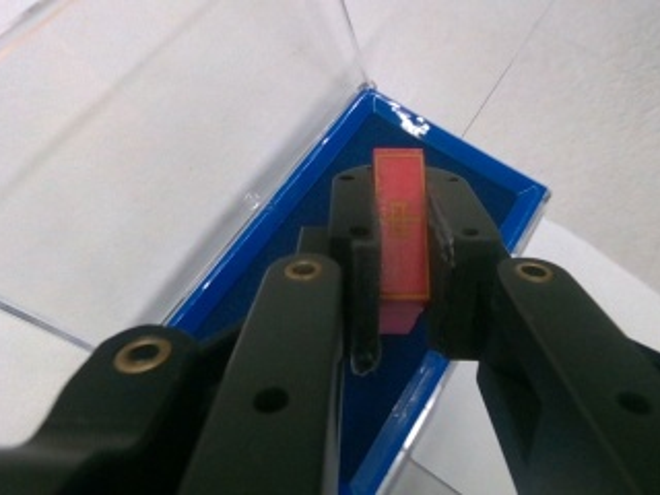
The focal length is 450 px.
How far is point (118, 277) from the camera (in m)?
0.17
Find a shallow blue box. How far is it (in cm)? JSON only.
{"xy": [506, 209], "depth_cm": 16.7}
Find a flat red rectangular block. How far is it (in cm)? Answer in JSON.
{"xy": [401, 221], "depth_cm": 10.3}
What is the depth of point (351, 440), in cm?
13.4
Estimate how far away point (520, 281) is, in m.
0.08
